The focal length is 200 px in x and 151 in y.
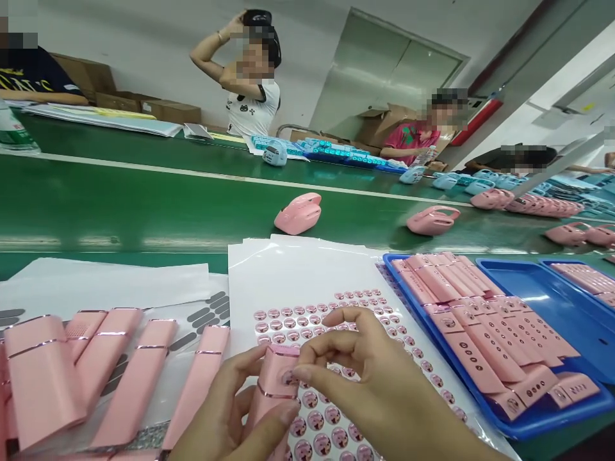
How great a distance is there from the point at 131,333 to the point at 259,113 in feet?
4.68

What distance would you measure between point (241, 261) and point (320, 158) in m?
1.04

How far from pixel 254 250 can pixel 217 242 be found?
0.278ft

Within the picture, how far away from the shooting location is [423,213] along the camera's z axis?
614 mm

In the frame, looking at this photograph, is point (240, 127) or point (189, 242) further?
point (240, 127)

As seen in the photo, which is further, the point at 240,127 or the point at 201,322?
the point at 240,127

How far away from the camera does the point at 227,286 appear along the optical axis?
0.995 feet

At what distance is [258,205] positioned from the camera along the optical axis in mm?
1457

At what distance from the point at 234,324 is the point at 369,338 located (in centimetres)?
19.9

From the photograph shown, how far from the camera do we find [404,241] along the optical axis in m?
0.71

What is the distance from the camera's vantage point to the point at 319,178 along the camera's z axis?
1173 millimetres

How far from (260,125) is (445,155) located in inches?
125.46

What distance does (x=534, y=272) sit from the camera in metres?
0.65

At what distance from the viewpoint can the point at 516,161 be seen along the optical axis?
1737 mm

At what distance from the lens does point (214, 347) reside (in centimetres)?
21.4

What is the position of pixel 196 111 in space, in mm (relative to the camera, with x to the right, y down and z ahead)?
(-1244, -1762, 2128)

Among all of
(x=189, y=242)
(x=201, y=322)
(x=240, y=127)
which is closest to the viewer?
(x=201, y=322)

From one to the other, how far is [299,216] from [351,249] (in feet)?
0.54

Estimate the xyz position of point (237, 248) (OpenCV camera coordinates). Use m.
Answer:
(-0.140, 0.046, 0.379)

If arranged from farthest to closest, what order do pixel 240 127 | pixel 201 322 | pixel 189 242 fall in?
pixel 240 127
pixel 189 242
pixel 201 322

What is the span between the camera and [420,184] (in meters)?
1.35

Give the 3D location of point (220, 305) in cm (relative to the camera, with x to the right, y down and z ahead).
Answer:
(-12.8, 14.8, 27.8)
